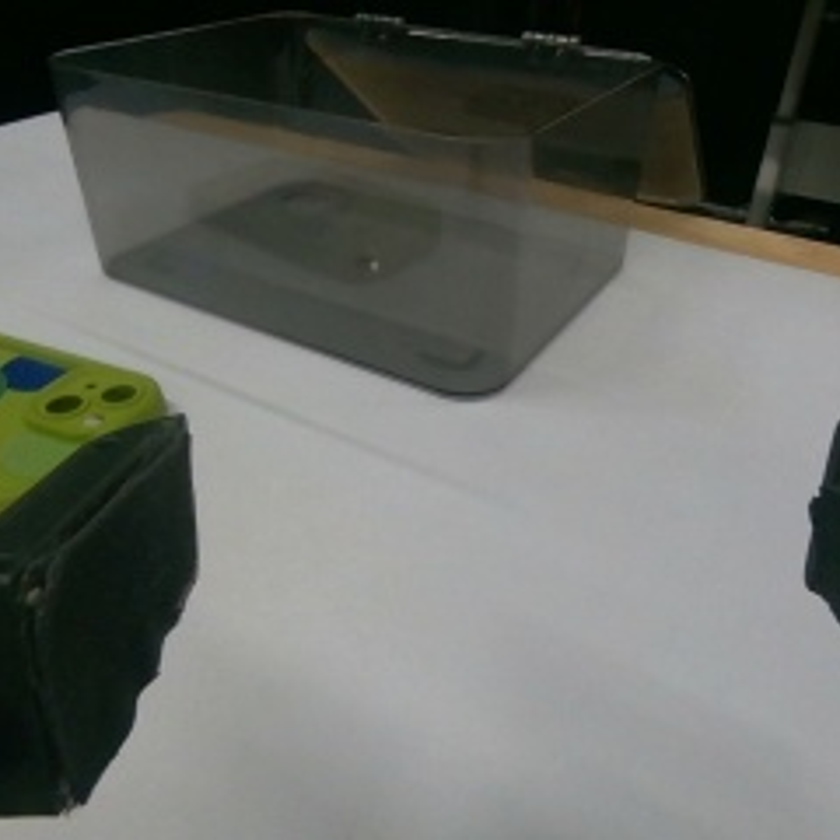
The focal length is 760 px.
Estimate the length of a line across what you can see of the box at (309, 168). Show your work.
Actual span ≈ 25.7 cm
Opposite edges: (63, 110), (625, 244)
Span in the image = √((625 − 63)² + (244 − 110)²) = 578 px
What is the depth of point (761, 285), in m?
0.378
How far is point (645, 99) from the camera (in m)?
0.329
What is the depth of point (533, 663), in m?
0.197
